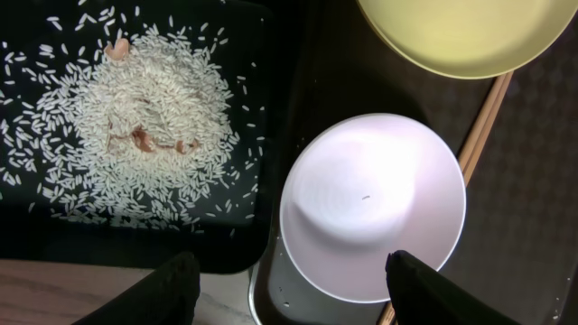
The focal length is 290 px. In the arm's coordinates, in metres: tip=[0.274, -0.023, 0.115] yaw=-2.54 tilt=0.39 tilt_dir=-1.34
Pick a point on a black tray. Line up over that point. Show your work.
Black tray: pixel (42, 238)
Spot straight below the gripper: (266, 195)
Gap right in the image: about -0.142 m
Gap up in the image: about -0.024 m
Image right, in the arm's axes = (cos(yaw), sin(yaw)) = (cos(-2.54), sin(-2.54)) = (-0.824, -0.566)
Image up, in the arm's axes = (-sin(yaw), cos(yaw)) = (0.566, -0.824)
Move = gap right * image right + gap up * image up = -0.142 * (-0.824, -0.566) + (-0.024) * (0.566, -0.824) = (0.103, 0.100) m
New position = tip + move = (0.274, -0.023) + (0.103, 0.100) = (0.377, 0.077) m
Length of the move = sqrt(0.103^2 + 0.100^2) = 0.144 m
Lined up to begin with (within 0.02 m)? 0.144 >= 0.02, so no
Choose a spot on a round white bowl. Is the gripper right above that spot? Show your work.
Round white bowl: pixel (374, 197)
Spot straight below the gripper: (266, 195)
Gap right in the image: about 0.083 m
Gap up in the image: about -0.005 m
Image right, in the arm's axes = (cos(yaw), sin(yaw)) = (cos(-2.54), sin(-2.54)) = (-0.824, -0.566)
Image up, in the arm's axes = (-sin(yaw), cos(yaw)) = (0.566, -0.824)
Move = gap right * image right + gap up * image up = 0.083 * (-0.824, -0.566) + (-0.005) * (0.566, -0.824) = (-0.071, -0.043) m
New position = tip + move = (0.274, -0.023) + (-0.071, -0.043) = (0.203, -0.066) m
Length of the move = sqrt((-0.071)^2 + (-0.043)^2) = 0.083 m
Lined up (within 0.02 m)? 0.083 >= 0.02, so no
